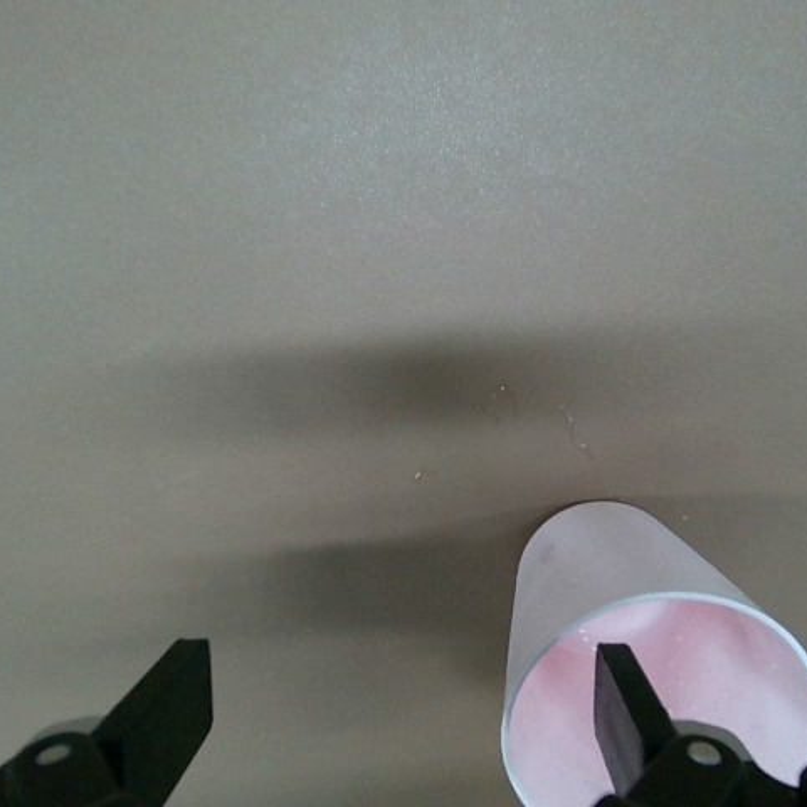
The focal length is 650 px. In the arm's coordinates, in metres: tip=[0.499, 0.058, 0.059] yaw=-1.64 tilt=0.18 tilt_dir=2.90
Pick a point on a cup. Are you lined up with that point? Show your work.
Cup: at (604, 575)
Spot straight below the gripper: (423, 535)
Gap right in the image ≈ 0.051 m
Gap up in the image ≈ 0.018 m, ignoring height (the point only appears below the landing spot because of the viewpoint)
Image right, in the arm's axes = (cos(yaw), sin(yaw)) = (cos(-1.64), sin(-1.64)) = (-0.069, -0.998)
Image up, in the arm's axes = (-sin(yaw), cos(yaw)) = (0.998, -0.069)
Move = gap right × image right + gap up × image up = 0.051 × (-0.069, -0.998) + 0.018 × (0.998, -0.069) = (0.014, -0.052) m
Target = tip + move = (0.499, 0.058) + (0.014, -0.052) = (0.513, 0.006) m
Length of the move = √(0.014² + (-0.052)²) = 0.054 m
Lined up (within 0.02 m)? 0.054 ≥ 0.02, so no
